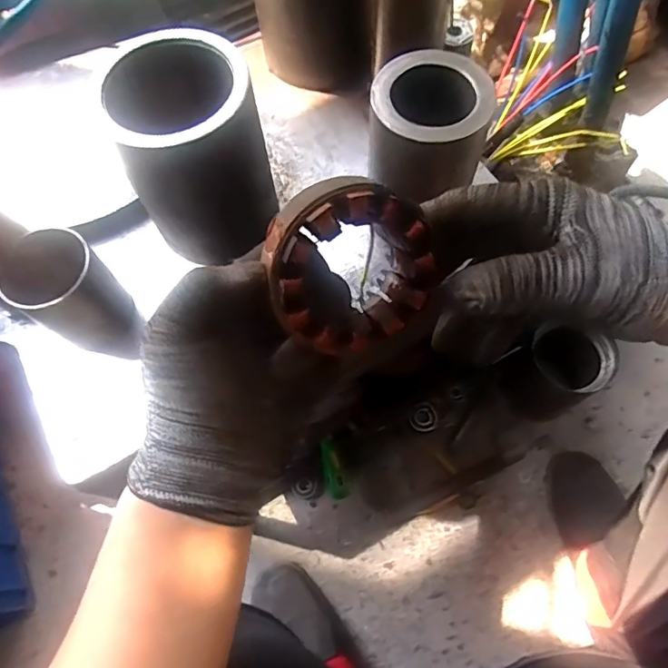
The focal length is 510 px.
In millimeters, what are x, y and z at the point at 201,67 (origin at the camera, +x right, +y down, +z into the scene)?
(-93, -187, 358)

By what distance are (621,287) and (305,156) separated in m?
0.362

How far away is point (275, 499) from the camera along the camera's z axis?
2.659 feet

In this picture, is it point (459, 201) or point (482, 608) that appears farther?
point (482, 608)

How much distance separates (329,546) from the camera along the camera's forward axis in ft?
2.587

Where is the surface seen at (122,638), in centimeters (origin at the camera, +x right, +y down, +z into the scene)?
(-9.5, 13.7, 22.9)

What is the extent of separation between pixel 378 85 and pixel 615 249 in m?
0.216

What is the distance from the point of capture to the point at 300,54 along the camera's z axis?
20.07 inches

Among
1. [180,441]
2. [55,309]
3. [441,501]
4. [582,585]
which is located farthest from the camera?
[441,501]

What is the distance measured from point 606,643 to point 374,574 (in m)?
0.392

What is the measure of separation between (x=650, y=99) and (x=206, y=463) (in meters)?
1.375

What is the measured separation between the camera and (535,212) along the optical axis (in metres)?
0.256

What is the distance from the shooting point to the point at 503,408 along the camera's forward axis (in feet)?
2.785

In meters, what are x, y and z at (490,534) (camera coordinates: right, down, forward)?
(0.236, 0.302, 0.768)

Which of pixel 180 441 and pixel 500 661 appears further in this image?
pixel 500 661

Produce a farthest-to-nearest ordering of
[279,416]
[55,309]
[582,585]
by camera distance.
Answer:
[582,585] > [55,309] > [279,416]

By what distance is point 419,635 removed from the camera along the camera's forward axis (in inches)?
29.11

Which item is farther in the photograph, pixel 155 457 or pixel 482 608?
pixel 482 608

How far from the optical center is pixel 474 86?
36.4 centimetres

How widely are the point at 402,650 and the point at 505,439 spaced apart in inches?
13.80

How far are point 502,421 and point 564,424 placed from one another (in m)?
0.104

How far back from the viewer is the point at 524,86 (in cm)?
58.4

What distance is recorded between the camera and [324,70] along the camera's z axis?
0.517 m
